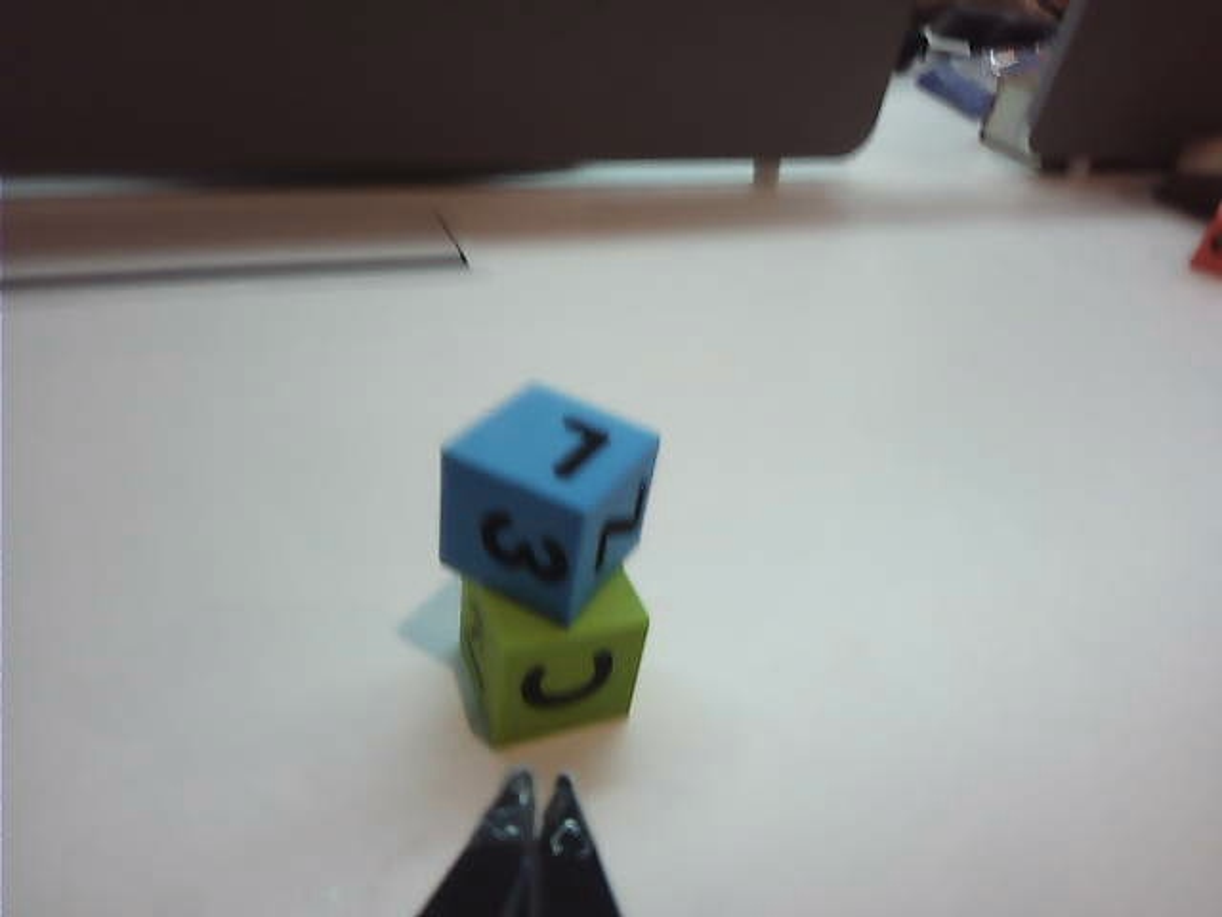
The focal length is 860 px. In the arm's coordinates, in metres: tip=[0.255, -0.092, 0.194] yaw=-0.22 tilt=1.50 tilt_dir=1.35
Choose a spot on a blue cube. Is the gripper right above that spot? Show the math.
Blue cube: pixel (545, 482)
Where the gripper would land: below the picture
Error right in the picture ~ -0.011 m
Error up in the picture ~ 0.147 m
Picture right, in the arm's axes = (cos(yaw), sin(yaw)) = (cos(-0.22), sin(-0.22)) = (0.976, -0.218)
Picture up, in the arm's axes = (-sin(yaw), cos(yaw)) = (0.218, 0.976)
Move = error right * picture right + error up * picture up = -0.011 * (0.976, -0.218) + 0.147 * (0.218, 0.976) = (0.021, 0.146) m
Goal = tip + move = (0.255, -0.092) + (0.021, 0.146) = (0.276, 0.054) m
Distance to move = sqrt(0.021**2 + 0.146**2) = 0.148 m
Lined up (within 0.02 m)? 0.148 >= 0.02, so no
